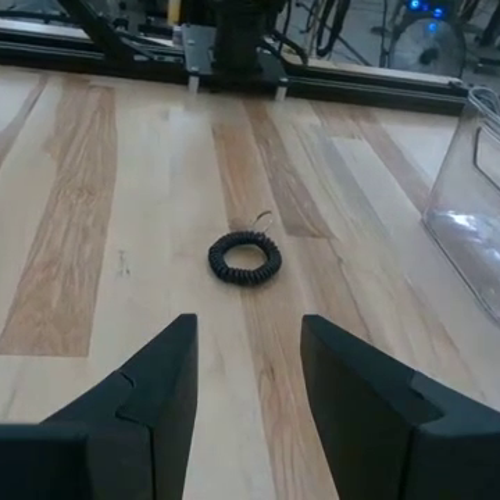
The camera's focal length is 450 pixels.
if the hand moves 30 cm straight ahead, does it still fall short of the black coil seen at (231, 275)
No

Please check if the fingers are aligned to the black coil seen at (231, 275) within 2 cm.
No

